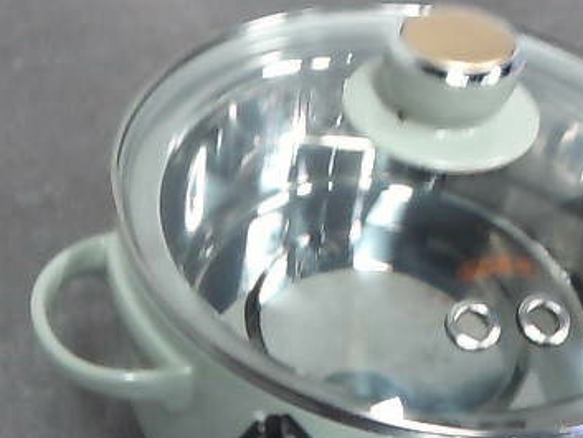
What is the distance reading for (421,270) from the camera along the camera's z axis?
359 mm

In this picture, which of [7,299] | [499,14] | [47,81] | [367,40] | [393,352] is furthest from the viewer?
[499,14]

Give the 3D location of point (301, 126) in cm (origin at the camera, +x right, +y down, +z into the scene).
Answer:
(0.5, -4.5, 37.2)

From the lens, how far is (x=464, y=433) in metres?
0.21

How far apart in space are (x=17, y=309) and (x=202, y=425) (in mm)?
195

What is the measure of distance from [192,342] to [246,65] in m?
0.16

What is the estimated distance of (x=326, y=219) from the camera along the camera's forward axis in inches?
14.62

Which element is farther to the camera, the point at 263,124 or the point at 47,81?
the point at 47,81

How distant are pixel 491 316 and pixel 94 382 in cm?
18.0

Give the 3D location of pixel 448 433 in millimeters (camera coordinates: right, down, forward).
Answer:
(45, 62, 212)

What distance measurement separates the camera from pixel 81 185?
0.48 metres

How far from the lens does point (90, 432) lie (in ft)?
1.17

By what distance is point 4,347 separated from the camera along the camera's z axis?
1.273ft

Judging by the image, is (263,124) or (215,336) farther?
(263,124)

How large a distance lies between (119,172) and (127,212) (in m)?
0.02

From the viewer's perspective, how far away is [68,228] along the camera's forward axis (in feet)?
1.49

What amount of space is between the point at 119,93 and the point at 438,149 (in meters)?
0.36

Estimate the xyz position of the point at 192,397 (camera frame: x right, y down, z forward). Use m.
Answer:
(-0.034, 0.060, 0.249)

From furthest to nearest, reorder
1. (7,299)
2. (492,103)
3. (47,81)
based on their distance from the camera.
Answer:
(47,81) > (7,299) > (492,103)

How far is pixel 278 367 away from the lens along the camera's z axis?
223 millimetres

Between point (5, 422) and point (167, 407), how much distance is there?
145mm

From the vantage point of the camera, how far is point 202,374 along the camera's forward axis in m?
0.24

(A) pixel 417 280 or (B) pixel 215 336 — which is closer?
(B) pixel 215 336
